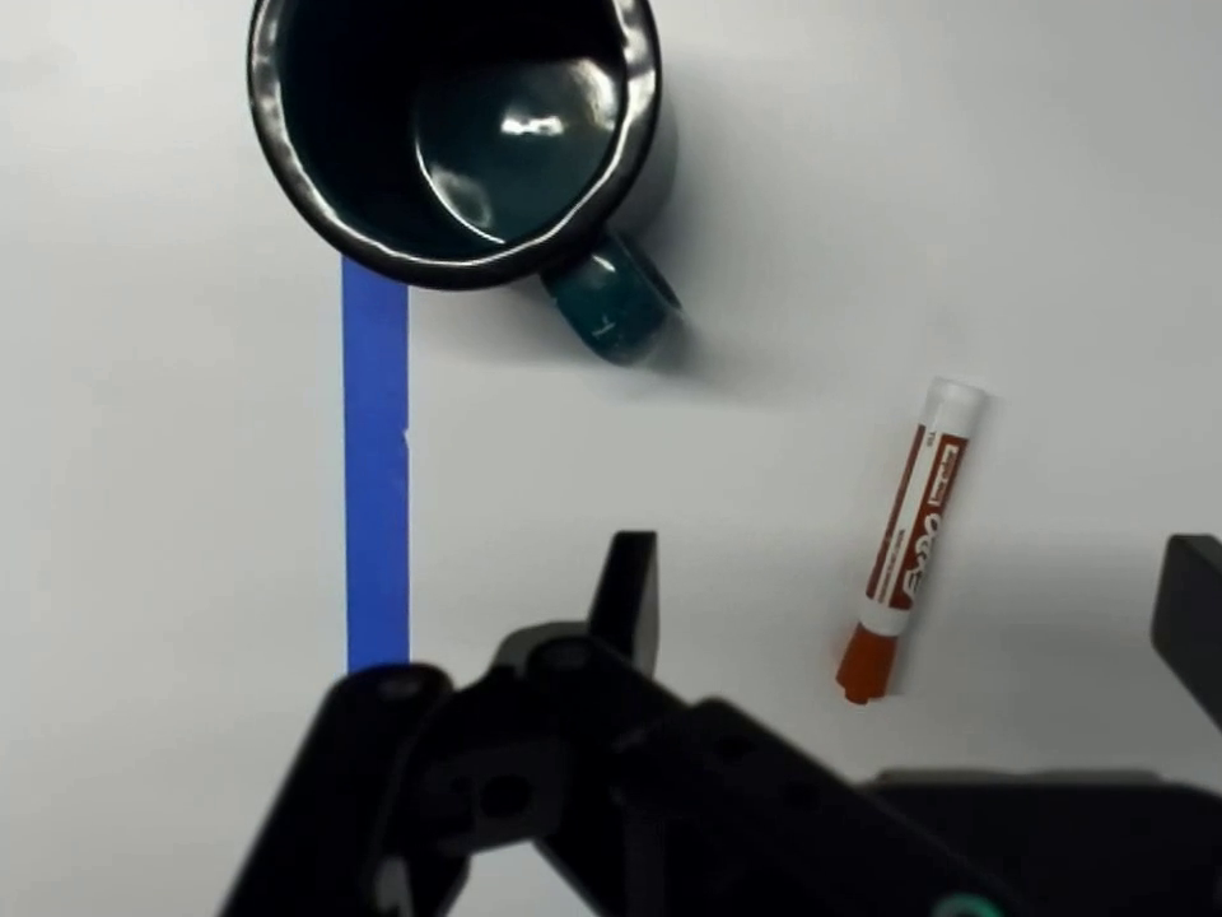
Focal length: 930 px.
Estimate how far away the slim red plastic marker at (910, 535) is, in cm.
34.2
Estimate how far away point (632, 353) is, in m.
0.268
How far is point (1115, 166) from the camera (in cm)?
31.9
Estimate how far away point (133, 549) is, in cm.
35.4
